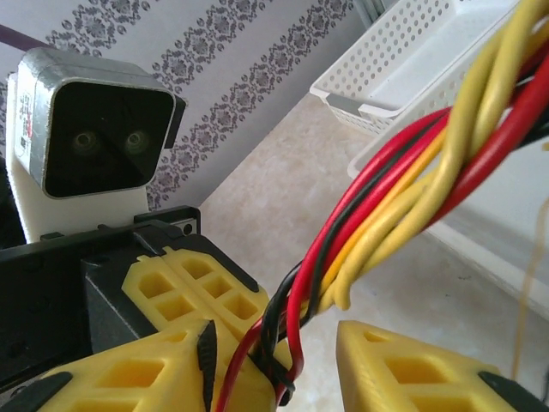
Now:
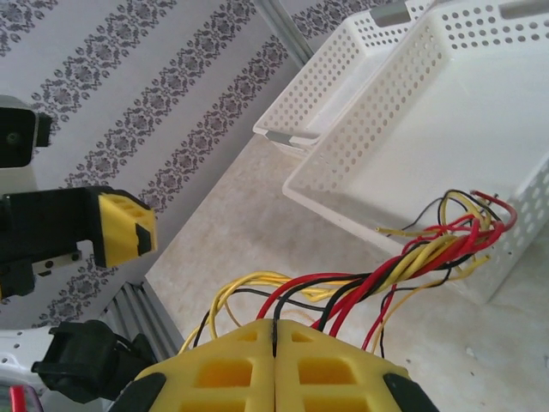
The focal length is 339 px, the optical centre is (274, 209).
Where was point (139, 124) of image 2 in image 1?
[178, 70]
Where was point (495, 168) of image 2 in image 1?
out of view
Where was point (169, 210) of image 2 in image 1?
[200, 170]
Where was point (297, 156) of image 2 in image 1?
[358, 128]
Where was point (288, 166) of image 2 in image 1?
[345, 139]
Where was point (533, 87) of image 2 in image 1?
out of view
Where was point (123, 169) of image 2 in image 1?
hidden
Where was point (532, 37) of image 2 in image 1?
out of view
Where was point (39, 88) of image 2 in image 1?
[71, 15]
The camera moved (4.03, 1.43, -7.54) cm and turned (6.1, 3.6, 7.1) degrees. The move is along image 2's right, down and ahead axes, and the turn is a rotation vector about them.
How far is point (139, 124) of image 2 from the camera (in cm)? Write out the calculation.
Same point in image 1: (178, 70)
Lens distortion: small
Corrected for the turn = (178, 70) rotated by (-6.1, -3.6, -7.1) degrees = (144, 122)
Shift in x = 144 - 139 = 5 px, too small to triangulate
Estimated depth: about 73.1 cm
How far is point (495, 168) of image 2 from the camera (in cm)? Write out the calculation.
Same point in image 1: out of view, so can't triangulate
Estimated depth: about 35.0 cm
